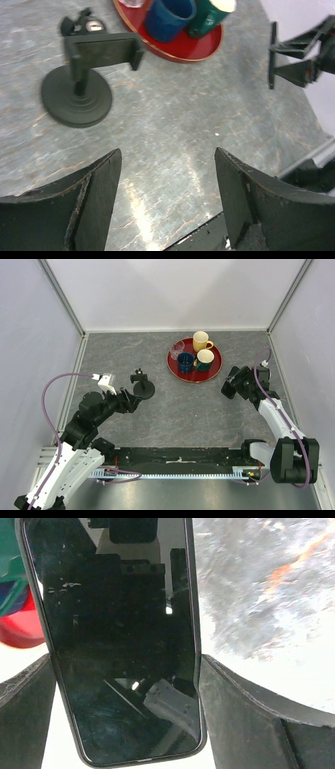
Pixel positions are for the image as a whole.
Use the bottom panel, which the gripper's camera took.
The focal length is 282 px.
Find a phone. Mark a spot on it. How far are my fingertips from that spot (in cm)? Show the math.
Where the fingertips would meet: at (128, 660), depth ≈ 14.9 cm
Phone: at (115, 591), depth ≈ 12.9 cm
Ahead = object depth − fingertip depth = 12.9 − 14.9 = -2.0 cm
Right of the fingertips ≈ -0.6 cm
Down from the fingertips ≈ -3.4 cm
Total distance = √(ahead² + right² + down²) = √((-2.0)² + (-0.6)² + (-3.4)²) = 4.0 cm
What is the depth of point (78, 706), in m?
0.15
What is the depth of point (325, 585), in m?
0.17
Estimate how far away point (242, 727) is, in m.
0.09
